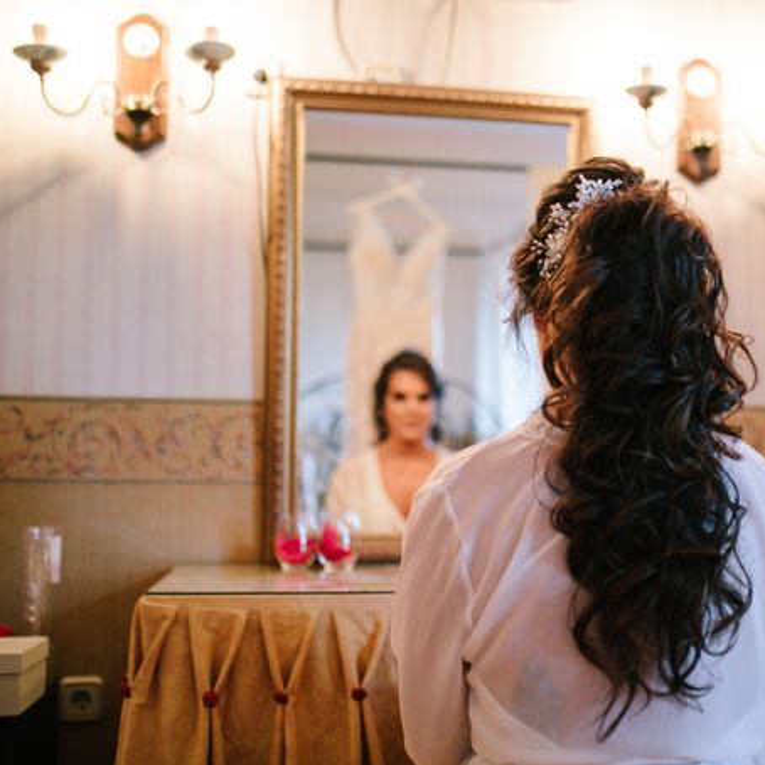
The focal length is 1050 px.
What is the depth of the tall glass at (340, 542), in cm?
249.4
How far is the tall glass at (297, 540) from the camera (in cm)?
248.6
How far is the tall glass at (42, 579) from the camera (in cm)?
242.8
